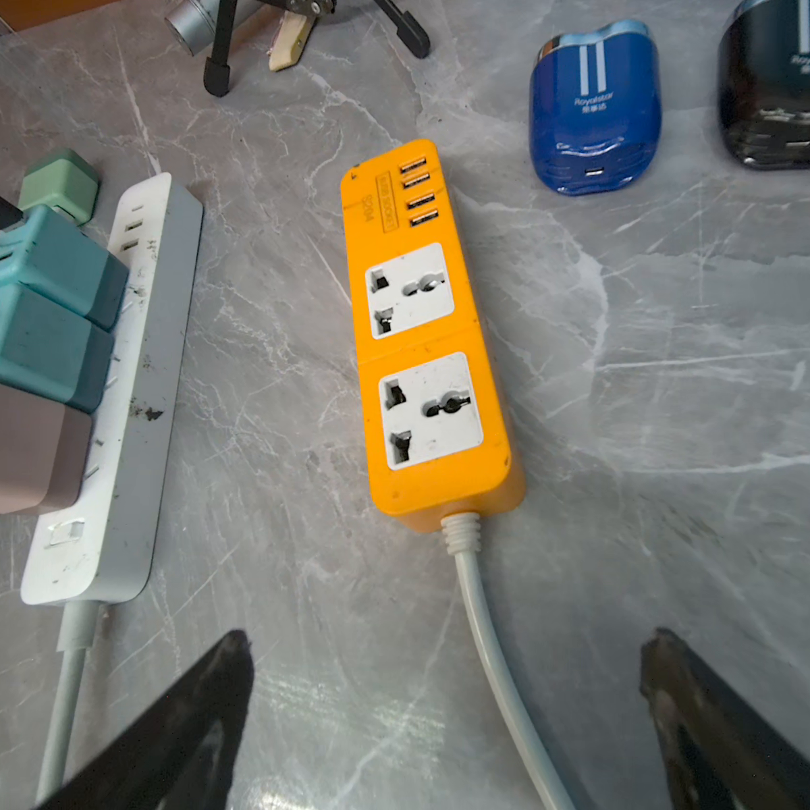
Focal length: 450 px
Prompt: To reach the black shaver, how far do I go left or right, up or down, forward or back? Answer in a sentence.
Response: The TCP reaches the black shaver after a tool-frame translation of 13.0 cm to the right, 11.6 cm up and 13.7 cm forward.

Prompt: How long is a straight line from the fingertips to the white power strip at (91,547)? Answer in a sentence.
Response: Measured at the fingertips, my distance to the white power strip at (91,547) is 17.0 cm.

